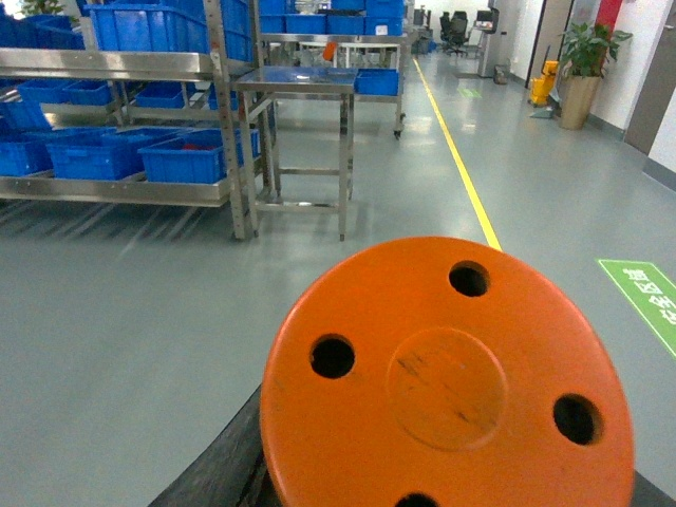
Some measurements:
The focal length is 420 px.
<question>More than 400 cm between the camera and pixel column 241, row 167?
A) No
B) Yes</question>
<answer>A)</answer>
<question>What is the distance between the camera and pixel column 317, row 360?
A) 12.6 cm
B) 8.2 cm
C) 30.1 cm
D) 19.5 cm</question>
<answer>B)</answer>
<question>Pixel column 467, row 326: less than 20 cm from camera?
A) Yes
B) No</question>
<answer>A)</answer>
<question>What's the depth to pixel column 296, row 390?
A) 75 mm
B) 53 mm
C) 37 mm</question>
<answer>A)</answer>
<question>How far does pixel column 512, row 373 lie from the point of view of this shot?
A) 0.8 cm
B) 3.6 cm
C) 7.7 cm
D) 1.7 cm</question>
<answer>C)</answer>
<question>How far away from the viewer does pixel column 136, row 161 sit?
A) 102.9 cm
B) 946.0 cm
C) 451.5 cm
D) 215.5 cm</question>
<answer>D)</answer>
